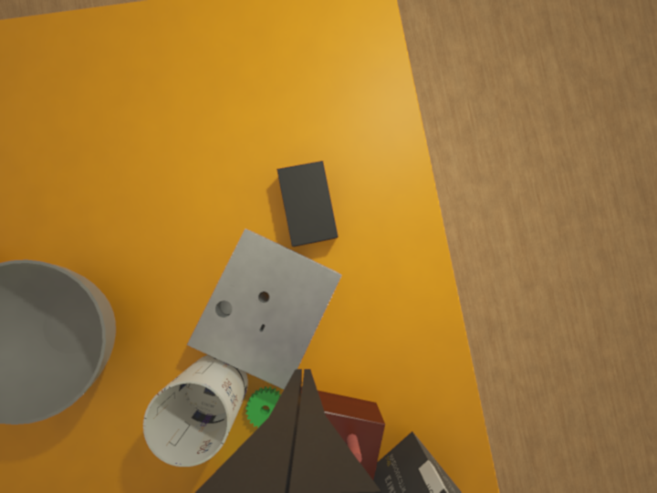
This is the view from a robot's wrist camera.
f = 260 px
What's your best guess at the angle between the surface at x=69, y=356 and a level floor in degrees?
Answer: ~9°
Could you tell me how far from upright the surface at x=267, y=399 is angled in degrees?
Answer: ~90°
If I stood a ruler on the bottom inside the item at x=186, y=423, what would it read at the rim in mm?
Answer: ~70 mm
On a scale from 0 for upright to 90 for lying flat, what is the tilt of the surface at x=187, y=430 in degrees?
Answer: ~2°
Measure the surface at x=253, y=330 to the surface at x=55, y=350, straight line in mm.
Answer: ~235 mm
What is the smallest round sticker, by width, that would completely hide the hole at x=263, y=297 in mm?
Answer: ~13 mm
